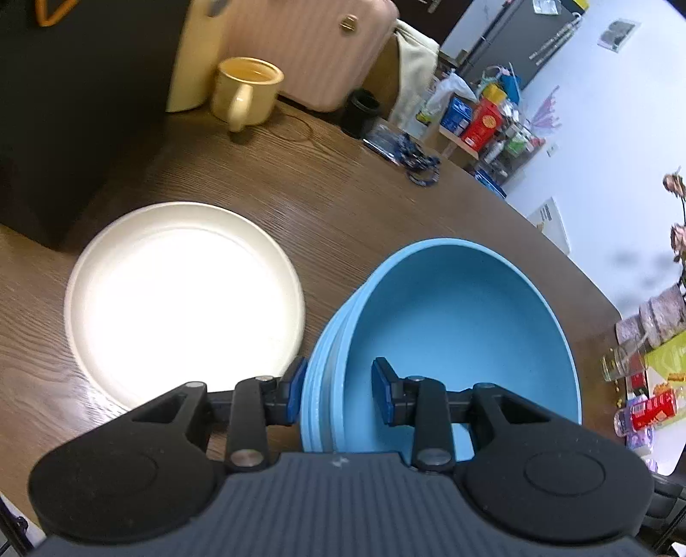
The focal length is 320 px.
The scene depth at the surface at 487,160 is 185.2 centimeters.
Seen from the camera, the surface at 242,398 lies at a depth of 8.4 centimeters.
The scene depth at the surface at 211,311 is 26.1 centimeters.
The surface at 211,311 and the surface at 562,152 sit about 191.5 centimeters from each other.
Between the surface at 562,152 and the surface at 569,489, the object deeper in the scene is the surface at 562,152.
The Euclidean distance from the surface at 487,160 to the surface at 446,34 measures 291.6 centimeters.
